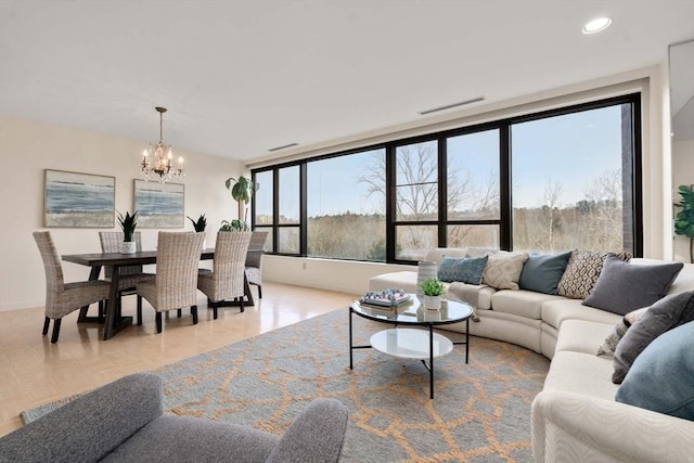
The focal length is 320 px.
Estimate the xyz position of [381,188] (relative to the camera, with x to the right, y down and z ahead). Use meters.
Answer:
(0.54, -0.69, 5.06)

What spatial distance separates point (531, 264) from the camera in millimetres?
3006

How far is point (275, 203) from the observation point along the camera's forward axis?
6.57 metres

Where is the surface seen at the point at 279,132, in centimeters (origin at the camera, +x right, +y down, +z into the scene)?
(-104, -152, 491)

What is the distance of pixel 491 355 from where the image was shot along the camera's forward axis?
2.56 metres

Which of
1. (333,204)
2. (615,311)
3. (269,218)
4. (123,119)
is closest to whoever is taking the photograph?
(615,311)

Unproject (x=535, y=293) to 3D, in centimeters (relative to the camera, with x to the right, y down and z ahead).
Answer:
(168, 55, 285)

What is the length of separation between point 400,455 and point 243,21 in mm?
2849

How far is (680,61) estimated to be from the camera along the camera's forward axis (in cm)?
259

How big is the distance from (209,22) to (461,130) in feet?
10.4

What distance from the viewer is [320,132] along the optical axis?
4922 millimetres

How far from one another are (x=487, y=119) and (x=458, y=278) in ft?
6.76

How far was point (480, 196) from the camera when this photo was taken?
414 centimetres

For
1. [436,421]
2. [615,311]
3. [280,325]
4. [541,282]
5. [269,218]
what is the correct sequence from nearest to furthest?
[436,421]
[615,311]
[541,282]
[280,325]
[269,218]

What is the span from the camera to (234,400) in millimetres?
1907

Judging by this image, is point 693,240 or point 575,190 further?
point 575,190

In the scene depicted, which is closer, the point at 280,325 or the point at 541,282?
the point at 541,282

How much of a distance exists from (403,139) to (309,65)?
86.0 inches

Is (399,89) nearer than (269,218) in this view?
Yes

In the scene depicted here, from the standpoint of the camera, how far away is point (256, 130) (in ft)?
15.8

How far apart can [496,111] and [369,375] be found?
335 cm

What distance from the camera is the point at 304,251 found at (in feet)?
19.9

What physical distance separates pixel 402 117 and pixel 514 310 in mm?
2779
